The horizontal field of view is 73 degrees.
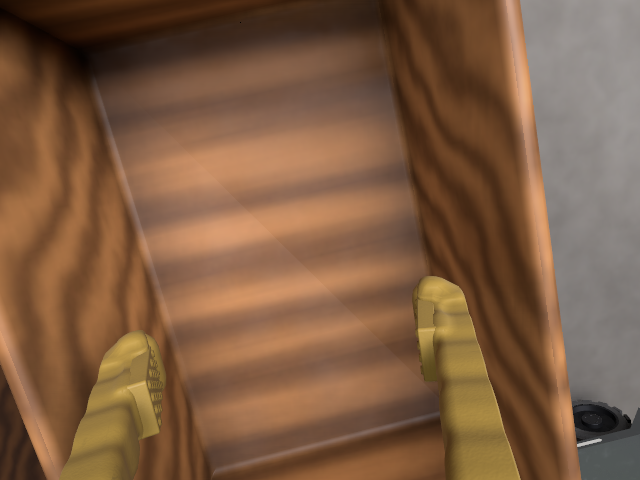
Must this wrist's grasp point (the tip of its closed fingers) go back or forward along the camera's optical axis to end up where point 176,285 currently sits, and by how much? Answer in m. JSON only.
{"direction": "forward", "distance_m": 0.087}

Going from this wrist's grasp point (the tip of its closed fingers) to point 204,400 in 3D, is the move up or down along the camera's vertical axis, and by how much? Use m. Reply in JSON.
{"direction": "down", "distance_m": 0.064}

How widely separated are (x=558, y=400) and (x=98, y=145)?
0.238 meters

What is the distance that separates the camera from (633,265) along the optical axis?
0.798 m

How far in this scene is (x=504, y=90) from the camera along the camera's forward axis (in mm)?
133

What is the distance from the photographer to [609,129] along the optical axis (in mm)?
750

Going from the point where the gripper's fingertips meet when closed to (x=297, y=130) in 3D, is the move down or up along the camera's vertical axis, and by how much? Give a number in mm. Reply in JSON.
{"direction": "up", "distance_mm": 98}

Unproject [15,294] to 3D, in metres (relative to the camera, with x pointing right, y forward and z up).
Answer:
(-0.097, 0.138, -0.017)

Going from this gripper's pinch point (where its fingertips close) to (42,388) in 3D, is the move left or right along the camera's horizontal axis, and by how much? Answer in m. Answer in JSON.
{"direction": "left", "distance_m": 0.078}

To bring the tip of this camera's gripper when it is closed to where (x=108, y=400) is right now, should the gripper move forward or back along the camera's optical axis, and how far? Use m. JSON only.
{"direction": "back", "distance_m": 0.045}

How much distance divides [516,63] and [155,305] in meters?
0.218

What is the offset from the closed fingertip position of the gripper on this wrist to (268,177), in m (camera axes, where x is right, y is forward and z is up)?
(-0.018, 0.080, 0.072)

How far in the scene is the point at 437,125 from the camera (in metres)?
0.196

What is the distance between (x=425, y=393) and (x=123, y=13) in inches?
10.66

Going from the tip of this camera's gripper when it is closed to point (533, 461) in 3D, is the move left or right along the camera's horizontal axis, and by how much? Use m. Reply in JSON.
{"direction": "right", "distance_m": 0.100}

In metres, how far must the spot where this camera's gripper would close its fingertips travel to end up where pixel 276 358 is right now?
0.108

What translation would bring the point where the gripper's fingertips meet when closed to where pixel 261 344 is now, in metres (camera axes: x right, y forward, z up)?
(-0.024, 0.098, -0.028)

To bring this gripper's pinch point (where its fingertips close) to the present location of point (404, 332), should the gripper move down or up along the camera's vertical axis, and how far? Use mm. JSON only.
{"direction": "down", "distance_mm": 22}

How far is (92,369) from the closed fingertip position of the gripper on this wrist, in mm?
80

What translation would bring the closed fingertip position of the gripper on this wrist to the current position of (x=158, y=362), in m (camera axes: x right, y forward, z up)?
(-0.047, -0.011, -0.009)
